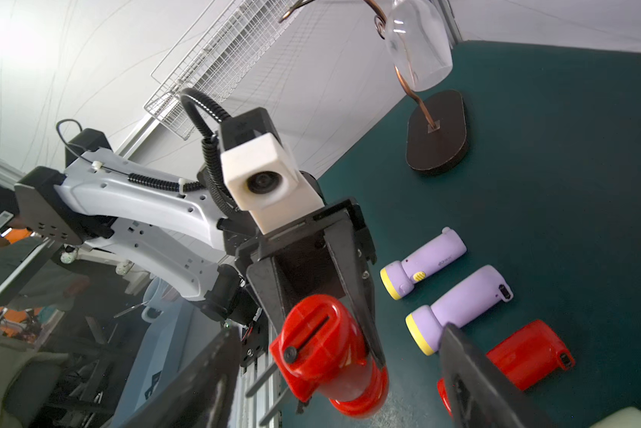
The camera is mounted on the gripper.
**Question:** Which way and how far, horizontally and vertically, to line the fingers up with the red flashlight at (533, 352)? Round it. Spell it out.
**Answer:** Right sixteen centimetres, down eleven centimetres.

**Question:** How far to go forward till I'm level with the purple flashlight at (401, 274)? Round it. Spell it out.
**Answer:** Nineteen centimetres.

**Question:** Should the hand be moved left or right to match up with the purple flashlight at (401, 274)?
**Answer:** Right.

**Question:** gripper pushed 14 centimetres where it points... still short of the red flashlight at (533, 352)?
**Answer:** No.

